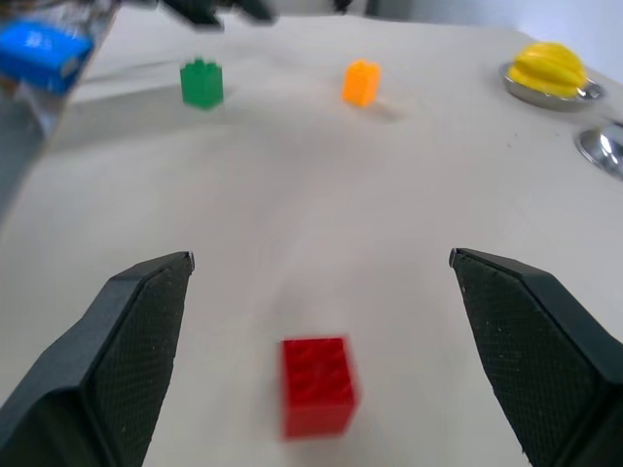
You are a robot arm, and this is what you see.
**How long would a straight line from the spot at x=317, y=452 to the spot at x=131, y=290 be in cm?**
14.4 centimeters.

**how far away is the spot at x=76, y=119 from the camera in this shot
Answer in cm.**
37.6 centimeters.

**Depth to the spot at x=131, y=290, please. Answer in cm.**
7.1 centimeters.

